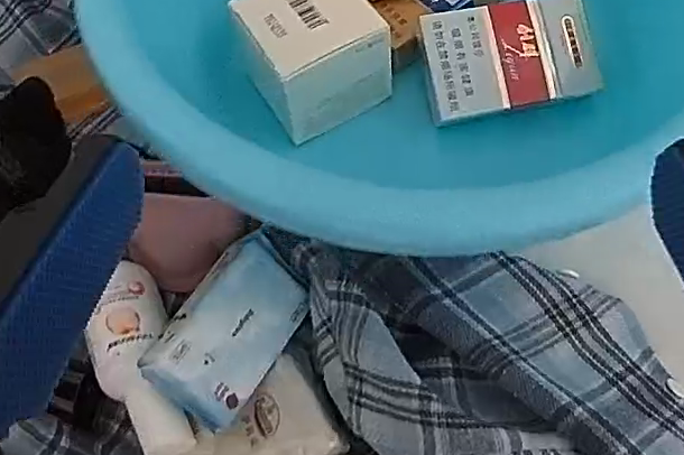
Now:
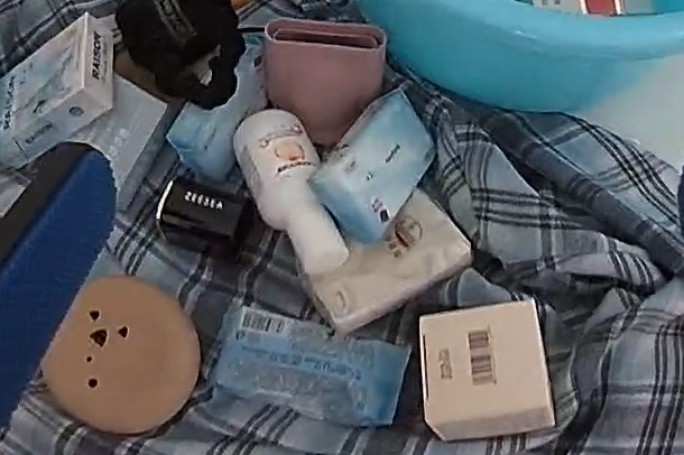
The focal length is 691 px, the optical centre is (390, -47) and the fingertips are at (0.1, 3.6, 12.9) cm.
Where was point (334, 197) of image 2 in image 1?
[167, 385]
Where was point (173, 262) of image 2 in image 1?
[29, 426]
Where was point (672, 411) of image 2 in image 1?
out of view
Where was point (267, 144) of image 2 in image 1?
[99, 310]
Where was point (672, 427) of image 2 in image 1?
out of view
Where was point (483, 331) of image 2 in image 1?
out of view
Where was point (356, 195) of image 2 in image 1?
[191, 384]
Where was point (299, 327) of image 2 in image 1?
out of view
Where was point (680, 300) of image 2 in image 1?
out of view
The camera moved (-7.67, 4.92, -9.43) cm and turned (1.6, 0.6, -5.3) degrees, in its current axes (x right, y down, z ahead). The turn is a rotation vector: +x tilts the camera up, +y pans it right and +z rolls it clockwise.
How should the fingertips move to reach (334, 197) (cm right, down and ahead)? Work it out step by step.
In image 1: (167, 385)
Lens distortion: too large to triangulate
Depth by eye ≈ 30.2 cm
Right of the camera ≈ -2.6 cm
Down from the camera ≈ 11.2 cm
Offset = (right, down, depth) − fingertips = (-2.6, 11.2, 30.2) − (0.1, 3.6, 12.9) = (-2.7, 7.6, 17.3) cm
Is that point where the fingertips would close? no
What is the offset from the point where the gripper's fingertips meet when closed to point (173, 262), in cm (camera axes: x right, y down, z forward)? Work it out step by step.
In image 1: (29, 426)
Lens distortion: too large to triangulate
Depth by eye ≈ 31.7 cm
Right of the camera ≈ -11.2 cm
Down from the camera ≈ 15.9 cm
Offset = (right, down, depth) − fingertips = (-11.2, 15.9, 31.7) − (0.1, 3.6, 12.9) = (-11.3, 12.3, 18.8) cm
Is that point where the fingertips would close? no
